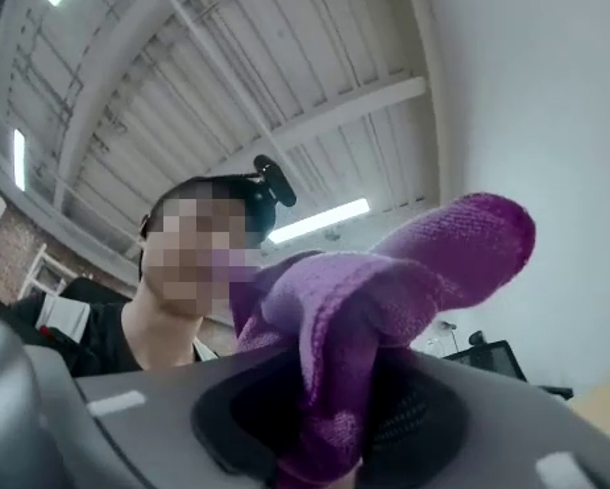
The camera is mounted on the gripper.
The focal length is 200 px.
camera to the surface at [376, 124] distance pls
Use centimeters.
Around 168 centimeters.
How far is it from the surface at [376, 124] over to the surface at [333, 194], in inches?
Around 38 inches.
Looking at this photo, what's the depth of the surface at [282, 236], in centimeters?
Around 220 centimeters.
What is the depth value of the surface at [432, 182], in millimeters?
Around 2091 millimeters.
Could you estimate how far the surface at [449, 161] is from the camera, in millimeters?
Around 1488 millimeters.
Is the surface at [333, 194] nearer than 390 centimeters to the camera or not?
Yep.
